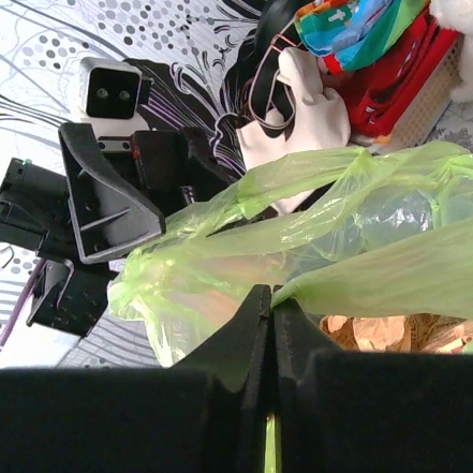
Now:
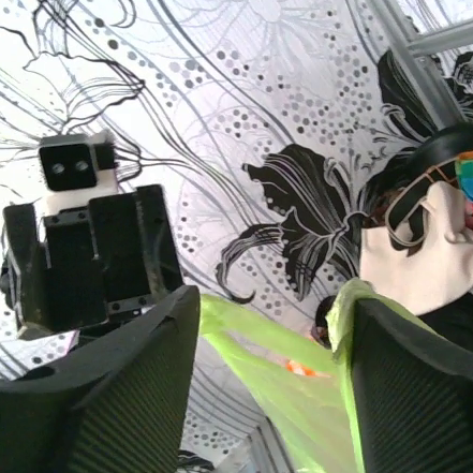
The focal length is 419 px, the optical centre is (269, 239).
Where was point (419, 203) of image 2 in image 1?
[275, 78]
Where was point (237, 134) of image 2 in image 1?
[56, 65]
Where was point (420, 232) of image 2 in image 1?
[289, 110]
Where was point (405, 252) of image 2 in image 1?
[283, 136]
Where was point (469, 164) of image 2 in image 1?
[307, 19]
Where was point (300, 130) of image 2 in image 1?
[128, 41]
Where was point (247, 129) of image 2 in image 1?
[64, 56]
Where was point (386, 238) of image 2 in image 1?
[260, 130]
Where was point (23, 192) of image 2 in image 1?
out of view
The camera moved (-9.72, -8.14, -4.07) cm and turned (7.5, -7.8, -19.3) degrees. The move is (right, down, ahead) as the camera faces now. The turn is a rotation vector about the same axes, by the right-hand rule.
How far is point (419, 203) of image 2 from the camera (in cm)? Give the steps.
Same point in image 1: (275, 78)
Lens distortion: small
Without the rotation = (275, 78) rotated by (-7.5, 7.8, 19.3) degrees = (373, 155)
Parallax in y = 155 - 203 = -48 px
Pixels from centre = 155 - 239 = -84 px
Depth = (focal length × move down - pixels from centre × move ahead) / parallax = (419 × (-8.14) - (-84) × (-4.07)) / (-48) = (-3410.66 - 341.88) / (-48) = -3752.54 / (-48) = 78.2 cm
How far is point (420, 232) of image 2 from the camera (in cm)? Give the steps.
Same point in image 1: (289, 110)
Lens distortion: small
Without the rotation = (289, 110) rotated by (-7.5, 7.8, 19.3) degrees = (377, 188)
Parallax in y = 188 - 232 = -44 px
Pixels from centre = 188 - 239 = -51 px
Depth = (focal length × move down - pixels from centre × move ahead) / parallax = (419 × (-8.14) - (-51) × (-4.07)) / (-44) = (-3410.66 - 207.57) / (-44) = -3618.23 / (-44) = 82.2 cm
